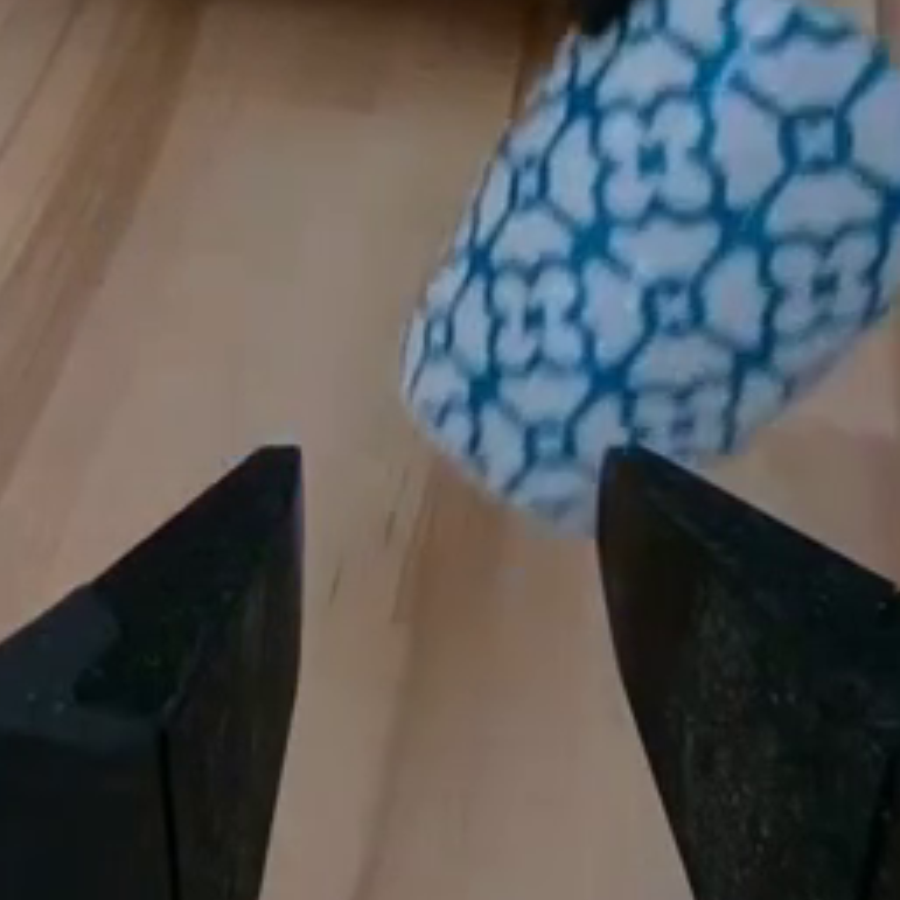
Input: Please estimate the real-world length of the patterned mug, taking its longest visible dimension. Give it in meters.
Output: 0.105
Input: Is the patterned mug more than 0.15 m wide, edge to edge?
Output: No
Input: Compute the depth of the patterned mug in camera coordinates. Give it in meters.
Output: 0.187
